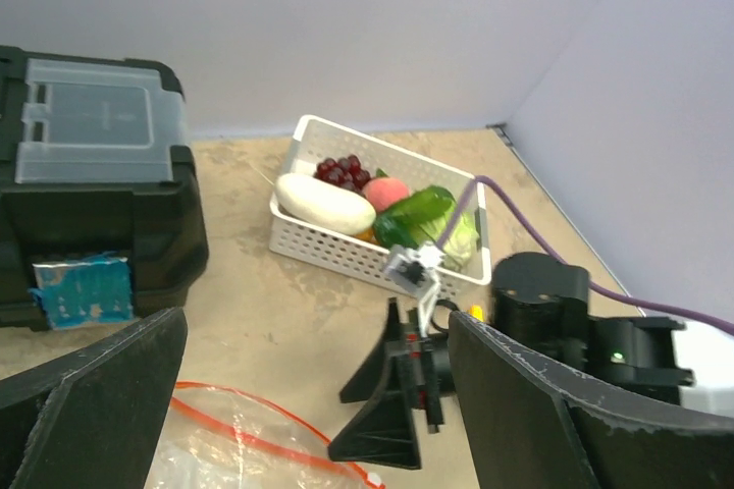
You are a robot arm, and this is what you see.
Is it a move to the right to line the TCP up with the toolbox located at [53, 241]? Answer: No
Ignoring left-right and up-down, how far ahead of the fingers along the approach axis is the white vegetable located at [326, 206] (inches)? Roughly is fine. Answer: ~12 in
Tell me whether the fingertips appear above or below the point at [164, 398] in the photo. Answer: Above
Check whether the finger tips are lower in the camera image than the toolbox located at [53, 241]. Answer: Yes
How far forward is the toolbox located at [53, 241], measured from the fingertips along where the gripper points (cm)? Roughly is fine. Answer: ~14 cm
